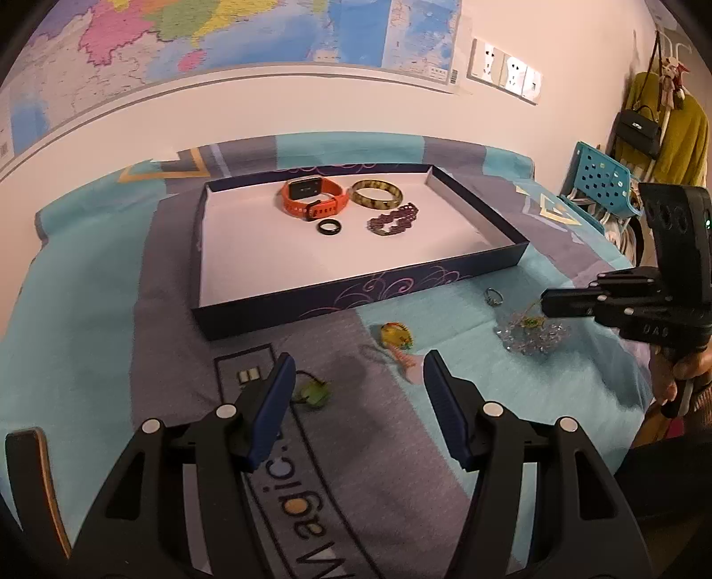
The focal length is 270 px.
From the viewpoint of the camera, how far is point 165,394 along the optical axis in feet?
0.411

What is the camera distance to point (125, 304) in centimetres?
16.3

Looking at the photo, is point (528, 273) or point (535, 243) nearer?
point (528, 273)

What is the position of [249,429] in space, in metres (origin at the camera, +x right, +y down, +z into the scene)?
(-0.032, 0.042, 0.069)

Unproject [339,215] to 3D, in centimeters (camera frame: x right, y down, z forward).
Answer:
(-2.0, -7.4, 27.5)

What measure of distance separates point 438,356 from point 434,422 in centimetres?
5.9

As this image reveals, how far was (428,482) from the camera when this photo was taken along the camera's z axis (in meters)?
0.115

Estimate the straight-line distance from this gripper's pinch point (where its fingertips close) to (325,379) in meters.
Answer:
0.036

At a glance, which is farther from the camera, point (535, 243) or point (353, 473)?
point (535, 243)

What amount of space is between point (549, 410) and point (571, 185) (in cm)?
94.2

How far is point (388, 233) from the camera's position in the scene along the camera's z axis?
25.9 centimetres

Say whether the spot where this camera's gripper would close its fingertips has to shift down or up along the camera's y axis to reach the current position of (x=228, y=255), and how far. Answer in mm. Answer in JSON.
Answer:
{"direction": "up", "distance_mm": 62}

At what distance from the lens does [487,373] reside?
0.167 m

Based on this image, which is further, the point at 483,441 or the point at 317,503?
the point at 317,503

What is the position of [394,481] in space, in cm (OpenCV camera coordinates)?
(1.8, 10.0, 11.5)

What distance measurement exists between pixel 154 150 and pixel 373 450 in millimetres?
431

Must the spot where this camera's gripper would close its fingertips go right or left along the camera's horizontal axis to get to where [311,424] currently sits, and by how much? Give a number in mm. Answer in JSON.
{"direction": "left", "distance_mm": 25}

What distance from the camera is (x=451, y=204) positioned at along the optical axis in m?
0.331

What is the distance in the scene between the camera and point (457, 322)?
0.197 m

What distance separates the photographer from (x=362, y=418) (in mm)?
139

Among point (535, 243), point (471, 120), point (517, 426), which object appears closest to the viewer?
point (517, 426)

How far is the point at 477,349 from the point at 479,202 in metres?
0.193

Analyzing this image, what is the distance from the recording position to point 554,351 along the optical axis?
0.602ft

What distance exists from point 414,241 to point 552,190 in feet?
2.638

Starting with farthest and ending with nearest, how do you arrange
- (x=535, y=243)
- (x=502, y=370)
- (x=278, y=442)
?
(x=535, y=243)
(x=502, y=370)
(x=278, y=442)

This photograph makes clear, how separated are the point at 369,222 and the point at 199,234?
163 mm

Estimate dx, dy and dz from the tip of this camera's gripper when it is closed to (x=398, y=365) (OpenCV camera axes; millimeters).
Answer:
(26, 14, 36)
